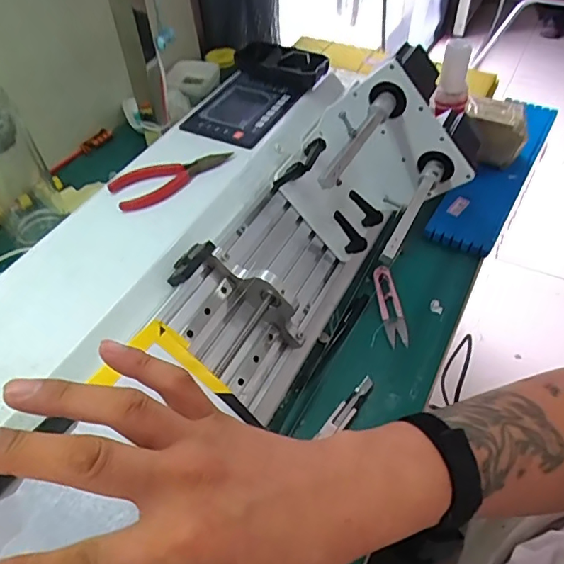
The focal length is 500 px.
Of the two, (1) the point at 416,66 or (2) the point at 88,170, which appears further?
(2) the point at 88,170

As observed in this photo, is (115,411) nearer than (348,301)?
Yes

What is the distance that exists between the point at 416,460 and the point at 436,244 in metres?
0.351

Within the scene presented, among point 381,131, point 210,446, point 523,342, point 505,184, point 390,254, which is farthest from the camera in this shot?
point 523,342

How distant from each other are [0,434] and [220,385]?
16.4 centimetres

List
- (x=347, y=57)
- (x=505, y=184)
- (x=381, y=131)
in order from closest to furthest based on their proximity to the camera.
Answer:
(x=381, y=131), (x=505, y=184), (x=347, y=57)

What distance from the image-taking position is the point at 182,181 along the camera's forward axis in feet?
1.596

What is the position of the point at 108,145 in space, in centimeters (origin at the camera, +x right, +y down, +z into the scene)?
(-27.3, -21.5, 79.2)

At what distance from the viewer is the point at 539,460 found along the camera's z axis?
33.2 cm

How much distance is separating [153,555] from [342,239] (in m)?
0.360

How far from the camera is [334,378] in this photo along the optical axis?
1.608 ft

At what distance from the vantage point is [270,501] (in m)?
0.252

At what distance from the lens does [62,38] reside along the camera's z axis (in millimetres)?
718

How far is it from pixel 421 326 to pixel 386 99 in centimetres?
23.1

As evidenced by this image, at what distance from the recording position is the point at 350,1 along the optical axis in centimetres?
177.6

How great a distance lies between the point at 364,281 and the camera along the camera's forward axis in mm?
567

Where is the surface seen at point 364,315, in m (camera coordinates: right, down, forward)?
(0.087, 0.036, 0.533)

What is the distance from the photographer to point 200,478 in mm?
242

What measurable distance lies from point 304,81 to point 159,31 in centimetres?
17.6

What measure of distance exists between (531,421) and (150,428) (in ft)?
0.846

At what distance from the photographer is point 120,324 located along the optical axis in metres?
0.419

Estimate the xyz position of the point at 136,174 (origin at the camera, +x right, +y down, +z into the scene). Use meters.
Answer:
(-0.140, -0.103, 0.484)

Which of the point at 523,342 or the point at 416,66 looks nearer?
the point at 416,66
